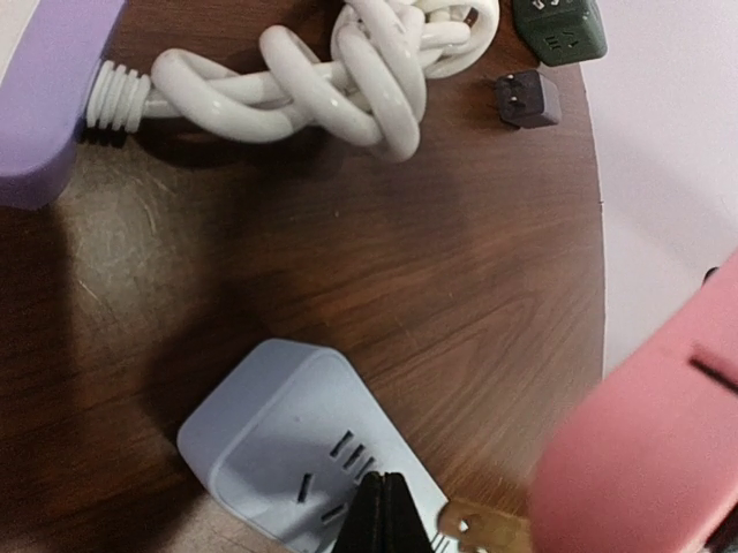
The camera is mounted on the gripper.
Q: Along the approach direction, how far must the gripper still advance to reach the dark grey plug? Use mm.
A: 148 millimetres
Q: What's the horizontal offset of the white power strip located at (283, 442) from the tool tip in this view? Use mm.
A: 21 millimetres to the left
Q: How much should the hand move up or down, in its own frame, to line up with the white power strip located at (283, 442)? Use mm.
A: 26 millimetres up
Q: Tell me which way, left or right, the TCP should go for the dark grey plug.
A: Right
